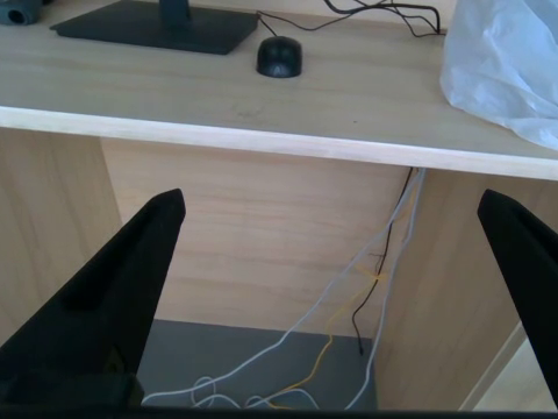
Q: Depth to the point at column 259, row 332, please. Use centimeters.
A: Looks like 119.8 cm.
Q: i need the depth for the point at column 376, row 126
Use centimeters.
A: Approximately 32.7 cm.
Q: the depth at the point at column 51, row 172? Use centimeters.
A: It's about 74.3 cm away.
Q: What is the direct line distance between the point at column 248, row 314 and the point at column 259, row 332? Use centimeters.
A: Roughly 6.6 cm in a straight line.
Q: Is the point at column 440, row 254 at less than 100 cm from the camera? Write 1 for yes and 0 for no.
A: 1
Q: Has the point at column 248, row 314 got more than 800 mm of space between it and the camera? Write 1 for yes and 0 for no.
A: 1
